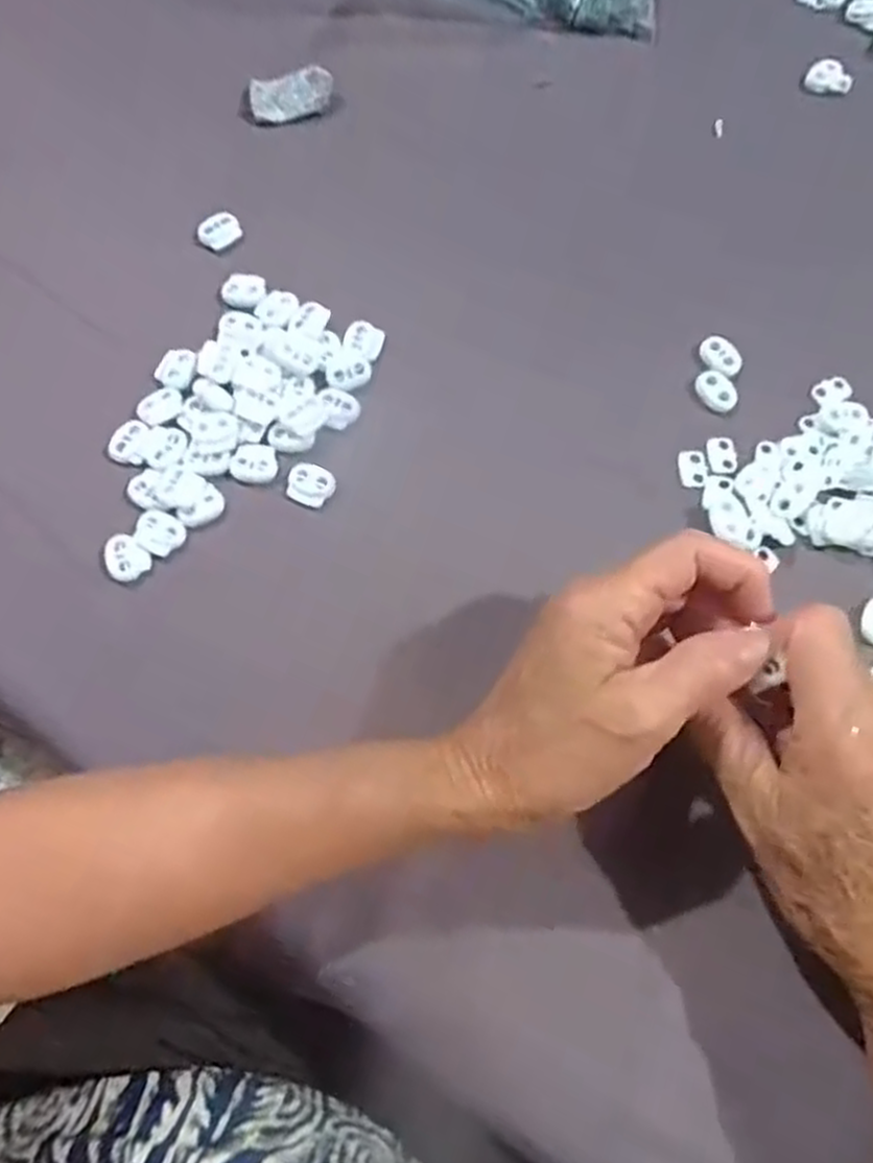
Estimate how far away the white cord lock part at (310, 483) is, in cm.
36.8
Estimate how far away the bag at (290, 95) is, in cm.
44.4
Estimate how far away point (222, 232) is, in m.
0.411
